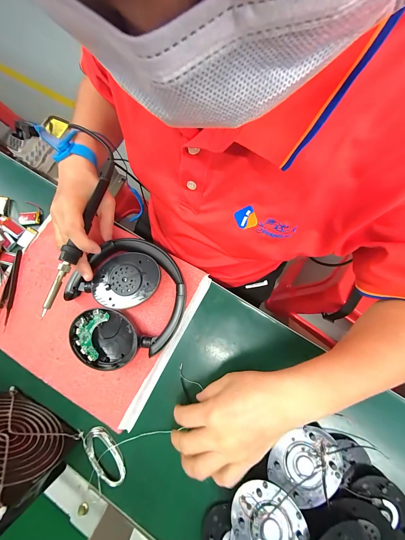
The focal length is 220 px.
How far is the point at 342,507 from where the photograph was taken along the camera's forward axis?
239 millimetres

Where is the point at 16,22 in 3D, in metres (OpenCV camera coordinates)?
(-0.966, -1.285, 1.139)

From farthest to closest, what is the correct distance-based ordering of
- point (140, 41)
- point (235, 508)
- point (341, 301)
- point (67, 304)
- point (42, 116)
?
point (42, 116)
point (341, 301)
point (67, 304)
point (235, 508)
point (140, 41)

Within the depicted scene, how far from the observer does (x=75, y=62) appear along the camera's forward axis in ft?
4.402

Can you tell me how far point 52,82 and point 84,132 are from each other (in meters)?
1.430

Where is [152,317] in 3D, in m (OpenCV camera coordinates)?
(-0.071, 0.066, 0.307)

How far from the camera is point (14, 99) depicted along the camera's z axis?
3.381 feet

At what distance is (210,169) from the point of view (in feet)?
0.756

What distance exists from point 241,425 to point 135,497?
186 millimetres

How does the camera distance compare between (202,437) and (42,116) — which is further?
(42,116)

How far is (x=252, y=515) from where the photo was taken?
9.23 inches

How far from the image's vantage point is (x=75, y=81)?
1.315 meters

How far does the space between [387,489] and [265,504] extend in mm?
138

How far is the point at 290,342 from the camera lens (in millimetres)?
301

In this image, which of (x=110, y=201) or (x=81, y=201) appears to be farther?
(x=110, y=201)

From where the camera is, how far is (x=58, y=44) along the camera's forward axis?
1306 millimetres

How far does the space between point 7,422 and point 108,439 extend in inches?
4.54

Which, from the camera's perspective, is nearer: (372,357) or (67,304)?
(372,357)

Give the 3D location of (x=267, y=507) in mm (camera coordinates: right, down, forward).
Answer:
(70, 255, 236)

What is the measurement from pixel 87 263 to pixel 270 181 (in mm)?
234

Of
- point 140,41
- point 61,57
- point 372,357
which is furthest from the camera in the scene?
point 61,57

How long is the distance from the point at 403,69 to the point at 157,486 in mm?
447

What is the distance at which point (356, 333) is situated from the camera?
23.6 centimetres
